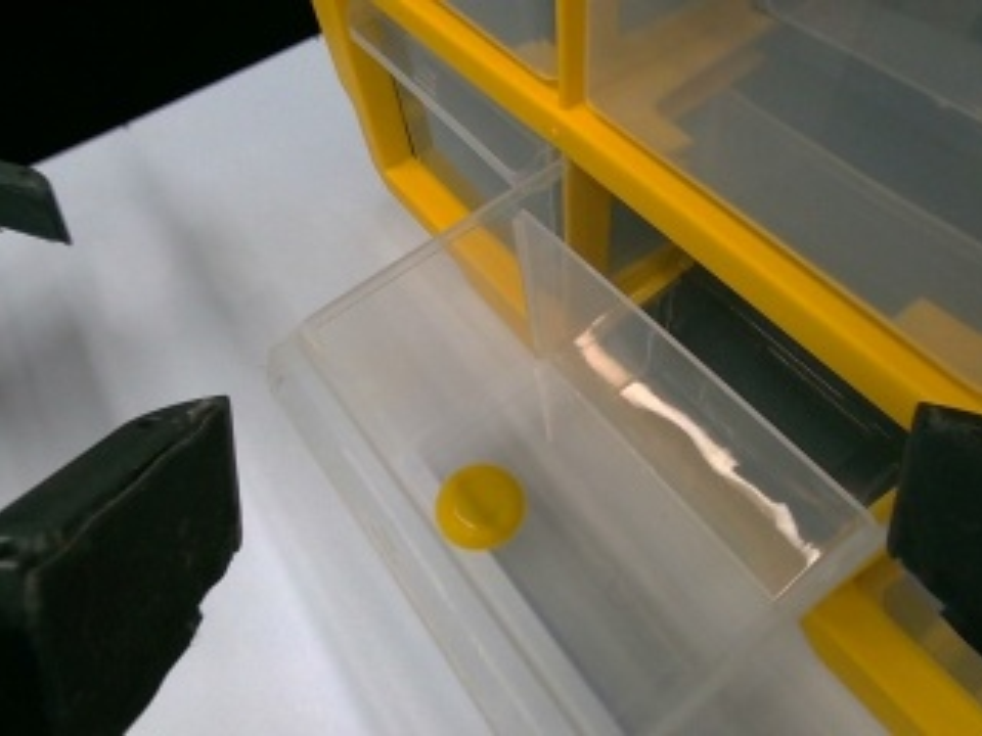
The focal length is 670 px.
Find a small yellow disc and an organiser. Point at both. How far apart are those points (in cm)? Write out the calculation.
Small yellow disc: pixel (480, 495), depth ≈ 21.3 cm
Organiser: pixel (688, 535), depth ≈ 22.7 cm
Gap across the image ≈ 7.2 cm
Depth gap = 22.7 − 21.3 = 1.4 cm
Total distance = √(gap across the image² + depth gap²) = √(7.2² + 1.4²) = 7.3 cm
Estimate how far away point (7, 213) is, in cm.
21.8
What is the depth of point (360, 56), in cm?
26.3
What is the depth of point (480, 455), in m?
0.252
